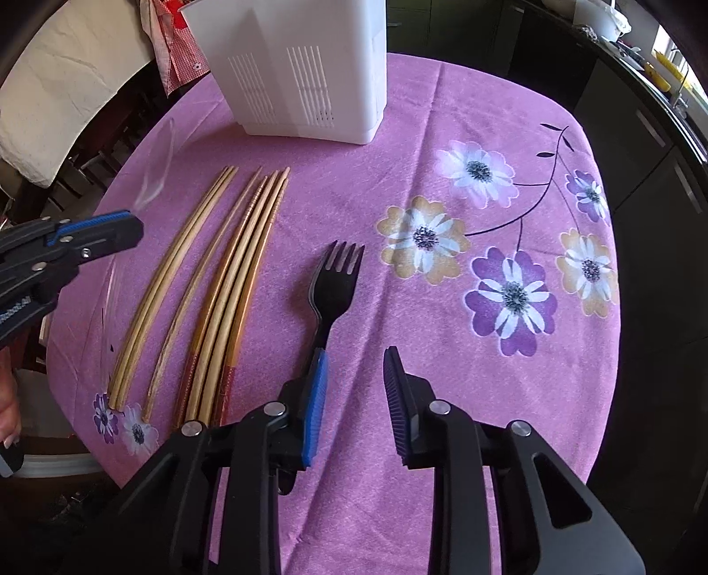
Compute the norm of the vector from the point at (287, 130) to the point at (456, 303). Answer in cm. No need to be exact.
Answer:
20 cm
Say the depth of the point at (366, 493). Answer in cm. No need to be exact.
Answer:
13 cm
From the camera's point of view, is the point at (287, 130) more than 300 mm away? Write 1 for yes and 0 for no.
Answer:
0
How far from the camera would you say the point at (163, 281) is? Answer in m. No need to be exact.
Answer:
0.18 m
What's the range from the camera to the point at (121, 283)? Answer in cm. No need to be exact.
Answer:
19 cm
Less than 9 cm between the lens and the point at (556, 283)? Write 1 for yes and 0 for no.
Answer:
0
